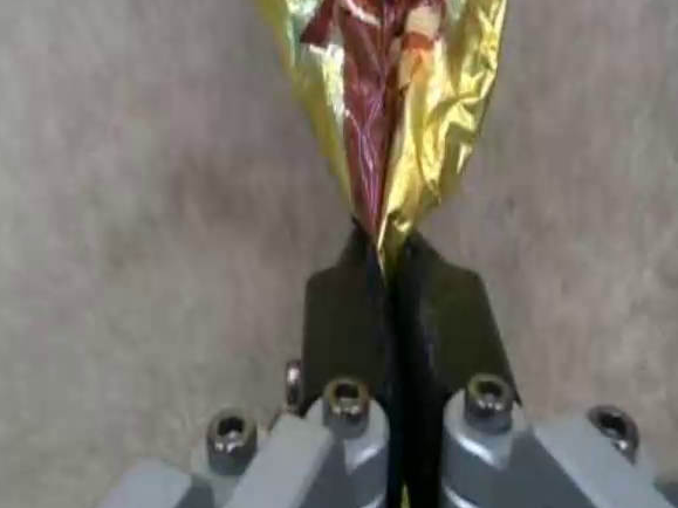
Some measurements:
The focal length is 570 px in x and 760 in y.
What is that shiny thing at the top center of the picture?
A gold and red foil wrapper
What distance is there between point <169, 200> and point <94, 221>? (Unit: millimeters)
21
Distance from camera to point <452, 156>: does it exceed 170 mm?
no
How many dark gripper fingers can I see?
Two dark fingers
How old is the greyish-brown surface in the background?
I can't tell its age from a photo.
